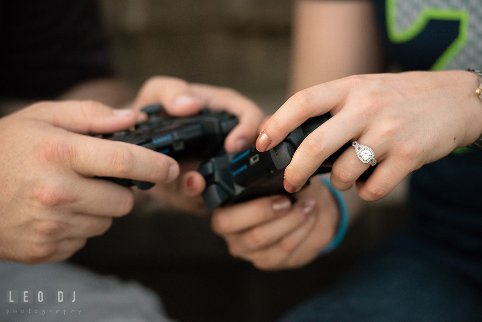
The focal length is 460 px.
the black game controller at pixel (259, 169) vs the spot at (479, 41) farther	spot at (479, 41)
the spot at (444, 271) observed depth (centimetres)	42
Euclidean distance the spot at (479, 41) to the black game controller at pixel (259, 169) (centimetres)	22
estimated depth of the spot at (449, 26) (centimetres)	37
